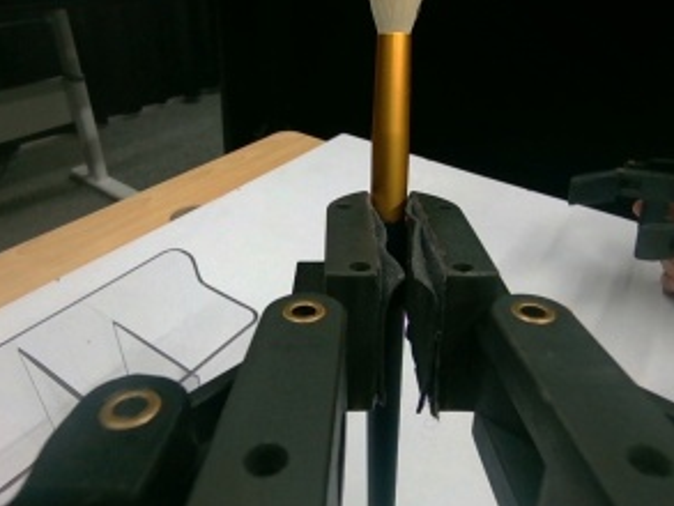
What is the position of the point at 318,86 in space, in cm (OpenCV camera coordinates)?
(-4.9, -45.5, 136.9)

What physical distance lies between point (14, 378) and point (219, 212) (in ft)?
0.997

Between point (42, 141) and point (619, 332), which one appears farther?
point (42, 141)

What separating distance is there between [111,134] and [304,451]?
2.549 meters

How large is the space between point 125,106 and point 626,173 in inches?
96.39

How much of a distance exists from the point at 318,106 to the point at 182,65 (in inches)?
58.39

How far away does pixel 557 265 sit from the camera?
0.445m

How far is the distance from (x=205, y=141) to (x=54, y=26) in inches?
32.93

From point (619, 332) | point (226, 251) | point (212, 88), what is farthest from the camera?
point (212, 88)

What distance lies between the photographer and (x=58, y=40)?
1545 millimetres

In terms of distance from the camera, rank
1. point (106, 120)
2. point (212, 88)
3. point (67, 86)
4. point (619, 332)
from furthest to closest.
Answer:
point (212, 88) → point (106, 120) → point (67, 86) → point (619, 332)

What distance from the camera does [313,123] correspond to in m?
1.443

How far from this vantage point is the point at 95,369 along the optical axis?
0.759 feet

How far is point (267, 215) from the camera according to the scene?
0.496 m

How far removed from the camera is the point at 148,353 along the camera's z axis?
242mm

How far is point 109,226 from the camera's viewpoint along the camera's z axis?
0.497m

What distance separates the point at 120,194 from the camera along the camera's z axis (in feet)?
5.896

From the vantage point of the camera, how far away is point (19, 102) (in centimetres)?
160.8

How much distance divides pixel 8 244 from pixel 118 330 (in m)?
1.623

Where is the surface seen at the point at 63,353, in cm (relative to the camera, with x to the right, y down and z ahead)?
(-12.0, 4.4, 22.1)

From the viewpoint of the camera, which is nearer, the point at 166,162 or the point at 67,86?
the point at 67,86

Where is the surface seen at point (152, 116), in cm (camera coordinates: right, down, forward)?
(-92.3, -68.8, 254.4)

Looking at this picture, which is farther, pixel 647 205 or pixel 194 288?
pixel 647 205
